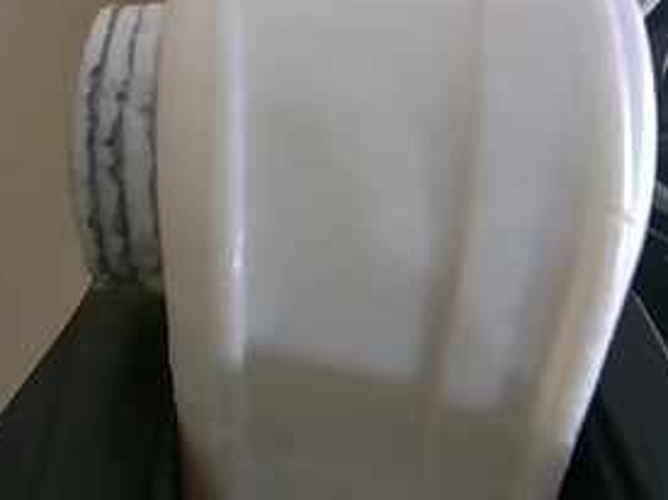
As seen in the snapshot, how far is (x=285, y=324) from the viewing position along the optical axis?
2.31 inches

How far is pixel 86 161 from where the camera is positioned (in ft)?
0.226

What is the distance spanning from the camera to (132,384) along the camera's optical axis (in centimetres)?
6.7

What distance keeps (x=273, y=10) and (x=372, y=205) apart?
0.043 ft

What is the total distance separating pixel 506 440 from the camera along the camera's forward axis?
63mm

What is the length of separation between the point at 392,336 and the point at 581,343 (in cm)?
1.2

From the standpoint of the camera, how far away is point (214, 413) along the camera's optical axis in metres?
0.061

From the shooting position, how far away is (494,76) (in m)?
0.058

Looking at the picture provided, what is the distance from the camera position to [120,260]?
0.072 metres

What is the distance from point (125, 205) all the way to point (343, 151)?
0.067 ft

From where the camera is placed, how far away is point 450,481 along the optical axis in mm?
64

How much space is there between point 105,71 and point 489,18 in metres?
0.028

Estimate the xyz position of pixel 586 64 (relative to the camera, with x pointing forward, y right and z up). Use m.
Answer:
(0.058, 0.015, 0.011)

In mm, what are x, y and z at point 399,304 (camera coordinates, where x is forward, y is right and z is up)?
(59, 4, -3)

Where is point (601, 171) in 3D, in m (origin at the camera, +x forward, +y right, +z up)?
(0.058, 0.016, 0.005)

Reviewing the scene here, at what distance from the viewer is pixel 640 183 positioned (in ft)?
0.193

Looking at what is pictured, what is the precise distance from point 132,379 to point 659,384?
37mm
